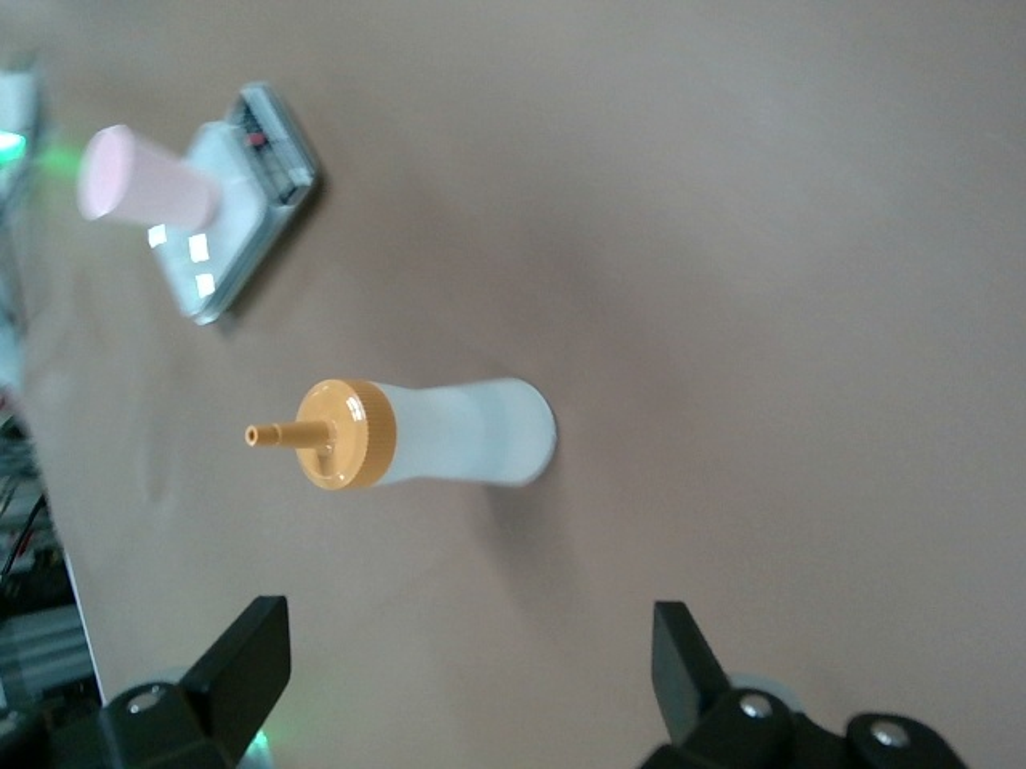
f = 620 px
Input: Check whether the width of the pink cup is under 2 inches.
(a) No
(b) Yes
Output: (a) No
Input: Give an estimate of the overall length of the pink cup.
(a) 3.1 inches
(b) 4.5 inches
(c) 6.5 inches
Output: (b) 4.5 inches
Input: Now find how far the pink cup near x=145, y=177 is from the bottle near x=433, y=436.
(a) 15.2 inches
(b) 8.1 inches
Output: (a) 15.2 inches
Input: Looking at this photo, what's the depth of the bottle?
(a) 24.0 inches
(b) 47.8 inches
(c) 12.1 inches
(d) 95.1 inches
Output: (c) 12.1 inches
